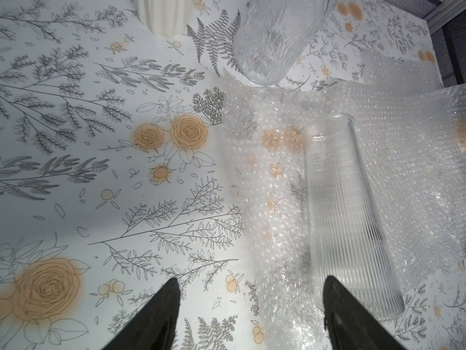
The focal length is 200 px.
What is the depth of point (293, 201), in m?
0.260
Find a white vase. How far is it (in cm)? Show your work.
Location: (165, 15)
Opposite edges: (139, 18), (188, 18)
Apparent size = 188 - 139 = 49 px
Real size ≈ 5.4 cm
Depth = focal length · real size / apparent size = 200 · 5.4 / 49 = 22.0 cm
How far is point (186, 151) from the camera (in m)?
0.217
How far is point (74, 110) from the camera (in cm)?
18.4
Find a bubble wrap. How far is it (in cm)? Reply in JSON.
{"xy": [427, 197], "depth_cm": 34.5}
